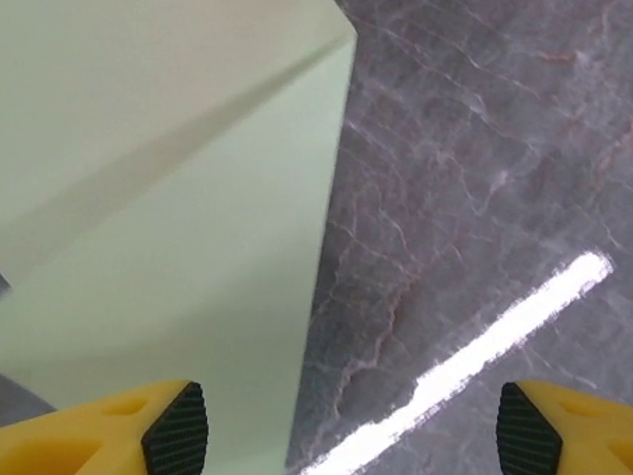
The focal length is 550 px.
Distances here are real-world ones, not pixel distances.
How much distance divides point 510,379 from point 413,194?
58mm

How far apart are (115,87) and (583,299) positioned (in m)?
0.141

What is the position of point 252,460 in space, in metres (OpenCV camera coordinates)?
(-0.016, 0.058, 0.149)

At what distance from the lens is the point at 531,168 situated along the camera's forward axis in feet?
0.500

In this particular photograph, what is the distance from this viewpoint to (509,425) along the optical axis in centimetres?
8.9

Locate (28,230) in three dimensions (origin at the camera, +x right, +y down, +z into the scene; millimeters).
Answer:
(-73, -2, 144)

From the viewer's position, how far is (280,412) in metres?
0.149

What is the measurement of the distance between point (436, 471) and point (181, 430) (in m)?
0.092

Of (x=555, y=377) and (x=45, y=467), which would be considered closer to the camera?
(x=45, y=467)

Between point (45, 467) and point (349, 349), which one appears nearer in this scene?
point (45, 467)

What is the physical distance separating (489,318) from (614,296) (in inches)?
1.49

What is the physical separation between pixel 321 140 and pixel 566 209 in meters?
0.072

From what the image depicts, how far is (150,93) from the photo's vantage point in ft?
0.475

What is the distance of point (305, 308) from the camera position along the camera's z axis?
5.89 inches

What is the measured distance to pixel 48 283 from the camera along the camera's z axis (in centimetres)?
14.4

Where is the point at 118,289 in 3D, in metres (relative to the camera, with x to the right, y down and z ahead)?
(-0.051, 0.013, 0.146)

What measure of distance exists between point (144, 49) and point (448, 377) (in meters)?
0.120

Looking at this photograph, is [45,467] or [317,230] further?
[317,230]

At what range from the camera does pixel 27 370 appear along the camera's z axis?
14.4 cm

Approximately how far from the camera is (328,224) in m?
0.149

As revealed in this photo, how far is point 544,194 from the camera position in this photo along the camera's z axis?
0.501ft
